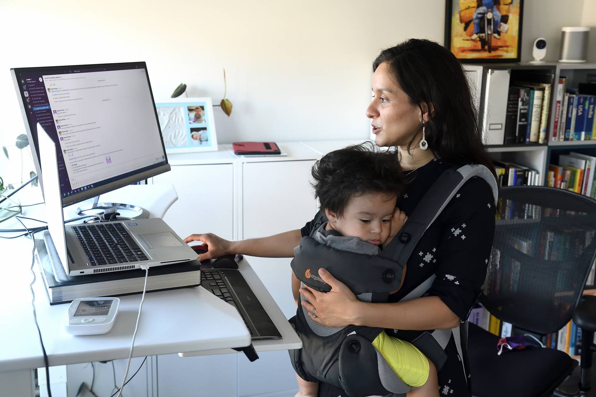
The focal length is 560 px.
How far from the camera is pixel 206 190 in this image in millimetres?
2410

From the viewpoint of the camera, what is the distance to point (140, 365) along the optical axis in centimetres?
244

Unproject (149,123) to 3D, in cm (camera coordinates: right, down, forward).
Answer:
(-49, -25, 185)

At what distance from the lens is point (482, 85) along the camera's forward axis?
2.68m

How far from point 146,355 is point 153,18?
75.4 inches

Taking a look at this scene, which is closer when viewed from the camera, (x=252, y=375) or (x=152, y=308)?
(x=152, y=308)

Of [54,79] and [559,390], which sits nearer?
[54,79]

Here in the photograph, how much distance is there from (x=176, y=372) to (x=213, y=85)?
52.9 inches

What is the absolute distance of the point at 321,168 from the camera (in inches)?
52.5

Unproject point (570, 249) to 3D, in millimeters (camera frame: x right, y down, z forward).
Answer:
(862, 160, 1784)

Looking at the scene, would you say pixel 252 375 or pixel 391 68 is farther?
pixel 252 375

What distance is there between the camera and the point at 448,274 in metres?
1.27

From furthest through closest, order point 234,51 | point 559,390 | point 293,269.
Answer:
point 234,51 > point 559,390 > point 293,269

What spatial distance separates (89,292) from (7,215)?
2.45 ft

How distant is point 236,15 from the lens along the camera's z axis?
8.57ft

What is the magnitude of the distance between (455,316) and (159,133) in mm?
1138

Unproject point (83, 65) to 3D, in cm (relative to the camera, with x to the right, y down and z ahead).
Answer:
(-60, -37, 158)

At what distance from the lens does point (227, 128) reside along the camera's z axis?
2.73 metres

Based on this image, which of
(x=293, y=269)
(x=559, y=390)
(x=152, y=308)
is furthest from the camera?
(x=559, y=390)

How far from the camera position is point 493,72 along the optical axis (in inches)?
104

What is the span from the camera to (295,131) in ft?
9.31

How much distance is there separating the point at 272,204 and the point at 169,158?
49 cm

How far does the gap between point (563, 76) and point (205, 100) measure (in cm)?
189
